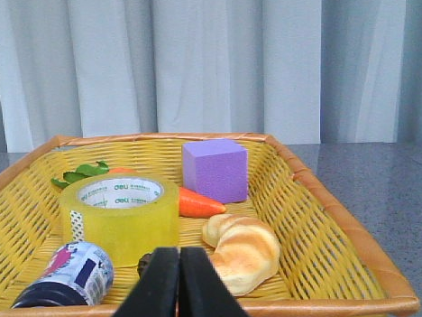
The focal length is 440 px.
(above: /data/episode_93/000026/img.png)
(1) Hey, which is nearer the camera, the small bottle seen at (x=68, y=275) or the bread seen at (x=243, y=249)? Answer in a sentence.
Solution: Of the small bottle seen at (x=68, y=275) and the bread seen at (x=243, y=249), the one in front from the camera's view is the small bottle.
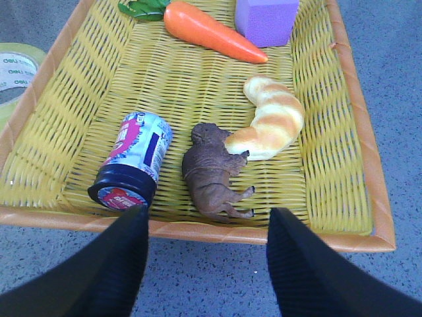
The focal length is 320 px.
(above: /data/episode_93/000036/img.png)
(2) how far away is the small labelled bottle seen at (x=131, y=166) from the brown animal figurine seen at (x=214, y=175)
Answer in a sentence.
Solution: Measured in 3D, the distance from the brown animal figurine seen at (x=214, y=175) to the small labelled bottle seen at (x=131, y=166) is 7.1 cm.
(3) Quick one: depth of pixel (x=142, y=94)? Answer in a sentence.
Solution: Pixel (x=142, y=94) sits 36.5 cm from the camera.
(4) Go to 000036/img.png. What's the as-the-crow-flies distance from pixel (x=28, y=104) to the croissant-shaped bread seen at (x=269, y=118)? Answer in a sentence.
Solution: Measured point to point, pixel (x=28, y=104) and the croissant-shaped bread seen at (x=269, y=118) are 20.6 cm apart.
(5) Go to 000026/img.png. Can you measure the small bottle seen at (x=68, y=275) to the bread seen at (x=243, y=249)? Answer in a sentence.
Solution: Measured point to point, the small bottle seen at (x=68, y=275) and the bread seen at (x=243, y=249) are 12.7 cm apart.
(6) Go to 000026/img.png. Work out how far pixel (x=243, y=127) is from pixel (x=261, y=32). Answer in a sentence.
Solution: The segment joining pixel (x=243, y=127) and pixel (x=261, y=32) has a length of 16.0 cm.
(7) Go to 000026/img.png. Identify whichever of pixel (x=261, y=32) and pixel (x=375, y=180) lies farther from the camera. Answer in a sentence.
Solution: Measured from the camera, the farther of pixel (x=261, y=32) and pixel (x=375, y=180) is pixel (x=261, y=32).
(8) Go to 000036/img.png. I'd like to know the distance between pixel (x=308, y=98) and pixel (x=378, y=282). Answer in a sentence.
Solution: A string stretched from pixel (x=308, y=98) to pixel (x=378, y=282) would measure 30.6 cm.
